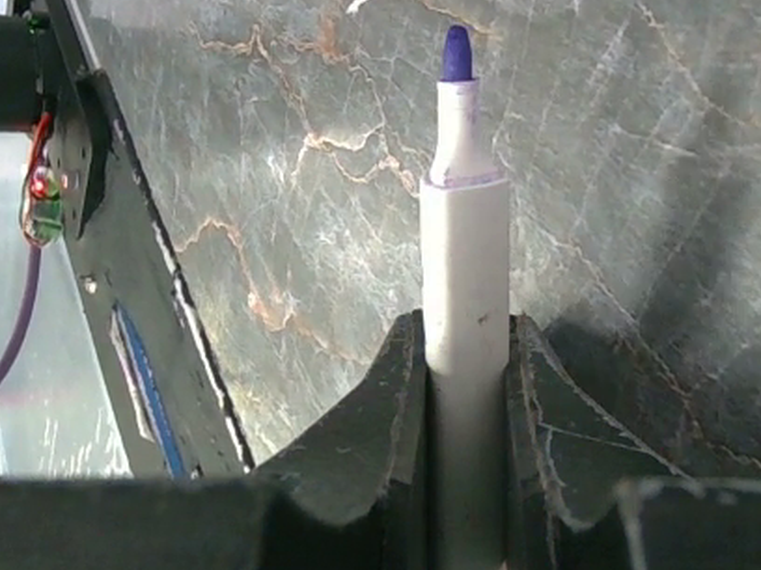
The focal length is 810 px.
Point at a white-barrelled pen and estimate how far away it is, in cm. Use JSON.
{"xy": [465, 192], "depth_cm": 10.6}
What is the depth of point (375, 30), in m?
0.190
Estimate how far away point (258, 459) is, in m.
0.263
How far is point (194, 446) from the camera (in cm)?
31.1
